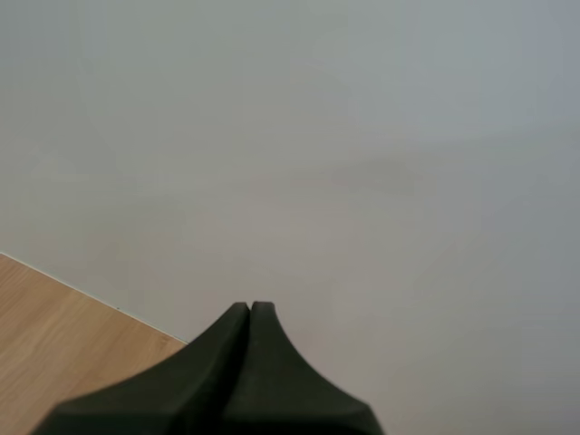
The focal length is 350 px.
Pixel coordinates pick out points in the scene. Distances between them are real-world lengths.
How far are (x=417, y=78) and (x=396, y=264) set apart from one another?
13.1 cm

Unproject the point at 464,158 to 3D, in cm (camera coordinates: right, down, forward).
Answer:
(9.8, -3.6, 19.9)

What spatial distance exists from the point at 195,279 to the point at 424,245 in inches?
8.59

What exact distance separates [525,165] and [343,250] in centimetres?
12.8

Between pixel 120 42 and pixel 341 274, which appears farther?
pixel 341 274

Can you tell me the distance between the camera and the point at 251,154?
0.240 meters

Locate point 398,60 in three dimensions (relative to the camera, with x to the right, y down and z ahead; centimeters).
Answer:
(5.5, -8.3, 18.0)

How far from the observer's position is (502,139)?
0.187 m

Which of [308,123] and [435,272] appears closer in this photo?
[308,123]

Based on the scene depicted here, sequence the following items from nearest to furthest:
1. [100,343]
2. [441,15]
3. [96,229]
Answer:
[441,15] < [96,229] < [100,343]

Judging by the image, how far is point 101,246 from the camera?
36.2 cm

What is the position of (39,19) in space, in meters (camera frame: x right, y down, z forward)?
(-0.163, -0.130, 0.225)

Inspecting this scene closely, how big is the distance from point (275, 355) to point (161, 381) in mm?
26

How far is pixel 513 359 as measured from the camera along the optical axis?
0.279m

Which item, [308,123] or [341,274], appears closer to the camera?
[308,123]

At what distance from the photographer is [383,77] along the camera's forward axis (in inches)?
7.34

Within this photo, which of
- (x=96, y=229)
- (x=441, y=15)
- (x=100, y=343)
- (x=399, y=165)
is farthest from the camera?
(x=100, y=343)

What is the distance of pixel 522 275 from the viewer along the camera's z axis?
231mm

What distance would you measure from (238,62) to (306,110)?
0.048 m

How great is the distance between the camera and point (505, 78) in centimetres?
17.0

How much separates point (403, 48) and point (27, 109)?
0.284 metres

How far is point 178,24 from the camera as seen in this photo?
0.201 metres

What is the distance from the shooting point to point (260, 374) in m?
0.068
